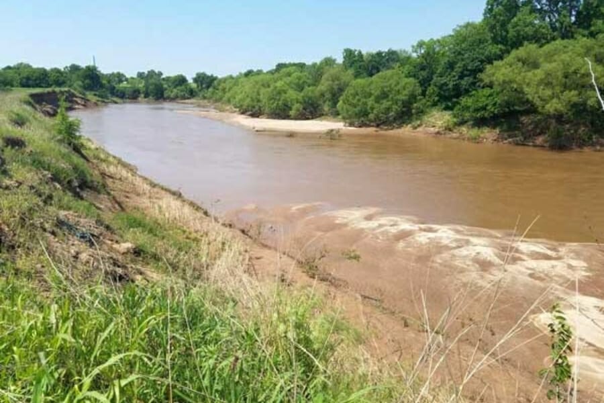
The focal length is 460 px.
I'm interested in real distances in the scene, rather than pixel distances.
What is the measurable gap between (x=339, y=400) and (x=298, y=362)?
607mm

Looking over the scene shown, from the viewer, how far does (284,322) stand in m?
3.56

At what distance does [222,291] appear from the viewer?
456cm

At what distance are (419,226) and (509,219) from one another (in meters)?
3.87

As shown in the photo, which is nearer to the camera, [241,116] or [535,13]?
[535,13]

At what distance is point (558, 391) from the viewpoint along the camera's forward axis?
3.22 m

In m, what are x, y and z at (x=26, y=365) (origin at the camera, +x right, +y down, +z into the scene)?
(-1.55, 0.92, 2.58)

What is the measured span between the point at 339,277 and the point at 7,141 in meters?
9.22

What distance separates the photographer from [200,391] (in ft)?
9.32

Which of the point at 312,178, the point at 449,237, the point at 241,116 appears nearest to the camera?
the point at 449,237

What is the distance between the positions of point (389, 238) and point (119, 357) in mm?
11871

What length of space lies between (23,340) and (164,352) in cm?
85

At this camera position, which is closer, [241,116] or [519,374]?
[519,374]

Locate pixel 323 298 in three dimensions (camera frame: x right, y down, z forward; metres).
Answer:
(0.31, 1.36, 6.40)

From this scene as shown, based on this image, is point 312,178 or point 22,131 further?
point 312,178

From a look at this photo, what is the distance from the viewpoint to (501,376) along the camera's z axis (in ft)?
21.1

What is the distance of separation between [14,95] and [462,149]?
4399 cm

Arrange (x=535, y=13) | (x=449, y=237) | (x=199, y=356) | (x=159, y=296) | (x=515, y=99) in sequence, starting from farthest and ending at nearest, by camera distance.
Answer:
1. (x=535, y=13)
2. (x=515, y=99)
3. (x=449, y=237)
4. (x=159, y=296)
5. (x=199, y=356)

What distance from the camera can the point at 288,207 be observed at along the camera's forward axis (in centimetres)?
1811

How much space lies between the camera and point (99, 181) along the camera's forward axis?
14.9 meters

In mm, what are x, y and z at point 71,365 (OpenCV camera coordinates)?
(-1323, 941, 2625)

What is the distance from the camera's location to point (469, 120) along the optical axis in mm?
42438

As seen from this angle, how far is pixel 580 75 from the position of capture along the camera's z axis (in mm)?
31656
